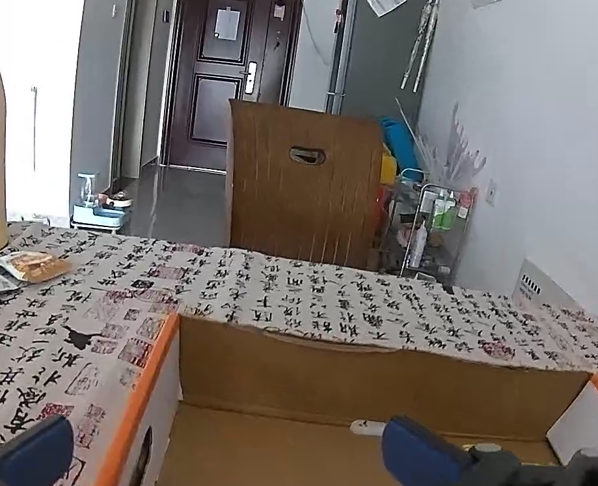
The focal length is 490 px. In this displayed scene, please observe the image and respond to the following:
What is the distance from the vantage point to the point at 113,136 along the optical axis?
3206mm

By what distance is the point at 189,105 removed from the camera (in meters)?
4.510

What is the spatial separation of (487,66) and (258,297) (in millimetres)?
1987

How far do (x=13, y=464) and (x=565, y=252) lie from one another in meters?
1.529

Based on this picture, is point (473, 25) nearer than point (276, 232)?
No

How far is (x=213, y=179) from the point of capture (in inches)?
169.59

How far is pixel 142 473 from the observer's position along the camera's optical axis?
0.211 metres

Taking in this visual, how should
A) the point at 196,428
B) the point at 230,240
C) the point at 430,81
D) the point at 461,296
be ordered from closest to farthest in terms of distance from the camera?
the point at 196,428 → the point at 461,296 → the point at 230,240 → the point at 430,81

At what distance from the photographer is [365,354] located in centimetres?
31.0

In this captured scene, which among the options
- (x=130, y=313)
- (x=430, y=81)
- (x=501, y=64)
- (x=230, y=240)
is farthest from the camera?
(x=430, y=81)

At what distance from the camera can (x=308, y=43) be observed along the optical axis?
14.521ft

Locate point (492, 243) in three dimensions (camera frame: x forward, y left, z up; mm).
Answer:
(1827, -771, 13)

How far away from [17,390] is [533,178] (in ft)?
5.554

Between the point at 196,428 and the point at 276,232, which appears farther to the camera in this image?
the point at 276,232

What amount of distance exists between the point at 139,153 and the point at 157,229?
126.7 centimetres

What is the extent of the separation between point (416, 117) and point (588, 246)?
192.8 cm

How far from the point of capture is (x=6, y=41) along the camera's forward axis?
2.199 meters

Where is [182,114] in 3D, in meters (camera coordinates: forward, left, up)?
(4.520, 1.093, 1.261)

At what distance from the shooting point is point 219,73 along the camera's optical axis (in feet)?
14.661

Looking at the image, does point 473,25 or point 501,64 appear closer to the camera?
point 501,64

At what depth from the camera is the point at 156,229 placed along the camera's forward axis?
2.853 metres

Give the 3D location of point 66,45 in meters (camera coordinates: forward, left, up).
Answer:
(2.265, 1.202, 1.107)

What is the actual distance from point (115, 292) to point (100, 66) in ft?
8.910
